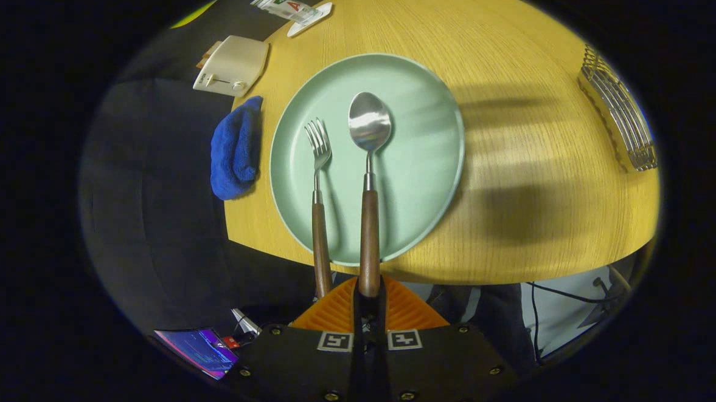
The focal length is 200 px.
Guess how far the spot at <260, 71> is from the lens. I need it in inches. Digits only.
11.7

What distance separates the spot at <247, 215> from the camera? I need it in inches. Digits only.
13.1

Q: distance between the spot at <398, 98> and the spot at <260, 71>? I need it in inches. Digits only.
14.5

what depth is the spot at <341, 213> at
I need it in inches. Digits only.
6.9

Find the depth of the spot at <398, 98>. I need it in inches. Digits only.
5.3

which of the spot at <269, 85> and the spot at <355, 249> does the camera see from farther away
spot at <269, 85>

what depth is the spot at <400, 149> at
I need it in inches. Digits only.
5.5

